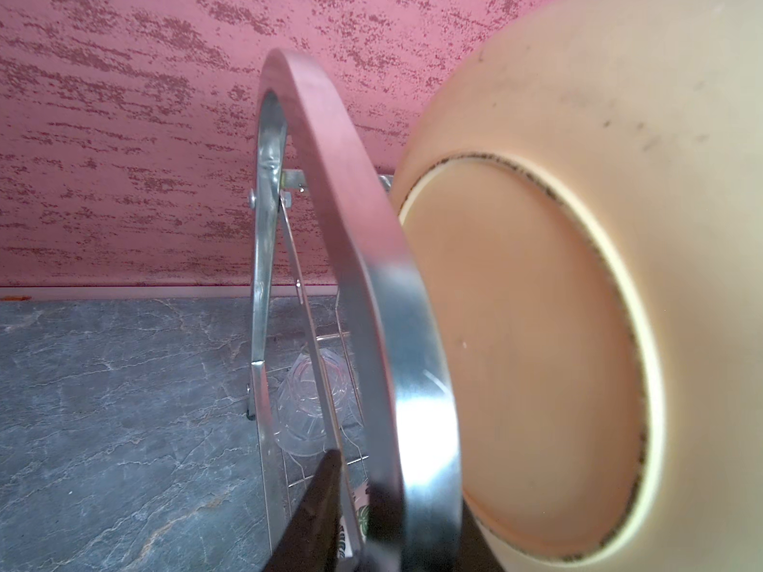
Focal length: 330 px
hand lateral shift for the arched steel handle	0.8 cm to the right.
